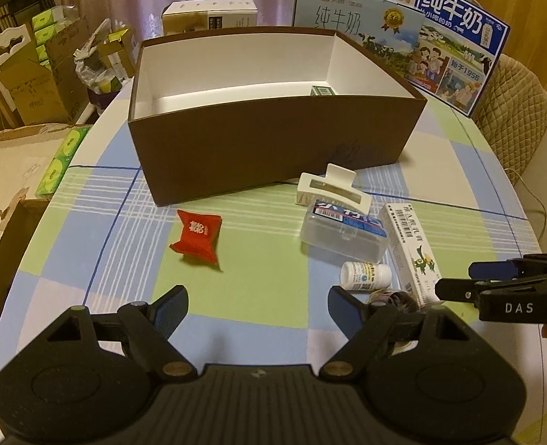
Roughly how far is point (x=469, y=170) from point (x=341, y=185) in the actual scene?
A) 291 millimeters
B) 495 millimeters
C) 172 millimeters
A

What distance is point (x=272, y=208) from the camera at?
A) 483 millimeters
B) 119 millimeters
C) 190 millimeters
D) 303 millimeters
D

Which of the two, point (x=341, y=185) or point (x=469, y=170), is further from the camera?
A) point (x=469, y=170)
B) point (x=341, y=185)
A

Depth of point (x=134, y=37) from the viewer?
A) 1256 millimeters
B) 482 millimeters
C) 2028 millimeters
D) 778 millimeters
D

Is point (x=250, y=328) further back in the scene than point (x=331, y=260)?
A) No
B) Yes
A

